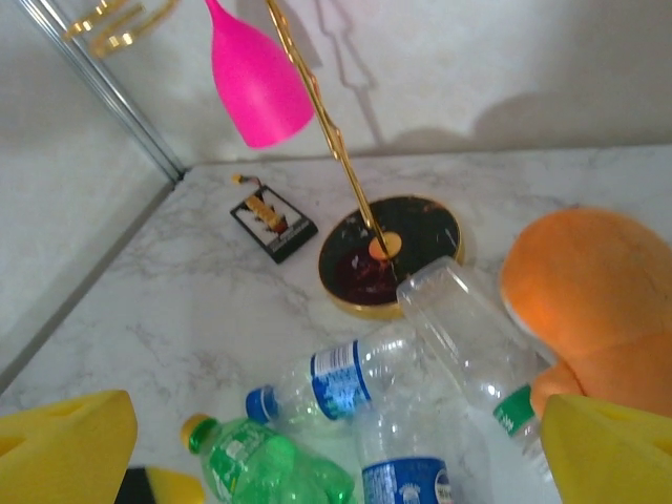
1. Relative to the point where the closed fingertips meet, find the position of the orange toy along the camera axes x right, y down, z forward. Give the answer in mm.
[155, -22, 162]
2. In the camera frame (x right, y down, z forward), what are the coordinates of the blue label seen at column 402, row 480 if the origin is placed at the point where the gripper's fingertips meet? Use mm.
[40, 99, 153]
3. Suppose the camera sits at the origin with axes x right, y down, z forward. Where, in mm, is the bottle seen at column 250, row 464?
[-60, 146, 288]
